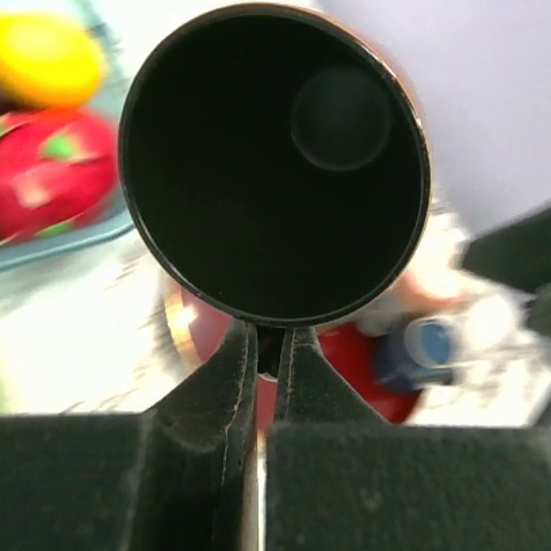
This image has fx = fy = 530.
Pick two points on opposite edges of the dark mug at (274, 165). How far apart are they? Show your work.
Physical size ≈ 6.8 cm
Edges: (156, 47), (392, 283)
Size in pixels = √((392 − 156)² + (283 − 47)²) = 334 px
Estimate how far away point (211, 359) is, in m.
0.106
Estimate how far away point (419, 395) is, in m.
0.532
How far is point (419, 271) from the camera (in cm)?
48.8
